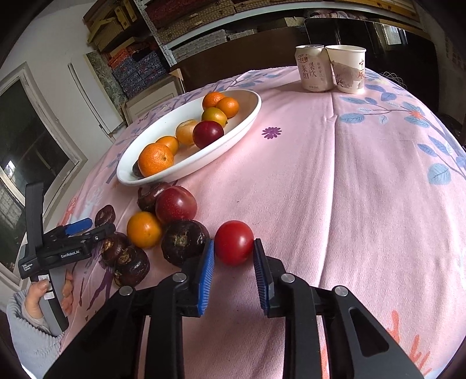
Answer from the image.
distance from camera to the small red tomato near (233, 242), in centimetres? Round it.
Looks like 11 centimetres.
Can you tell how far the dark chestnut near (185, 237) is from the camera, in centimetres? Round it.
Looks like 13 centimetres.
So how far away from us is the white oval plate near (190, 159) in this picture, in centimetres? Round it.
It's roughly 17 centimetres from the lens.
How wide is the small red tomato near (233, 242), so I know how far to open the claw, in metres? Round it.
About 0.03 metres, judging by the image.
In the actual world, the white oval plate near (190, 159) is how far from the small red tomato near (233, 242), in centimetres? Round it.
I'd say 10 centimetres.
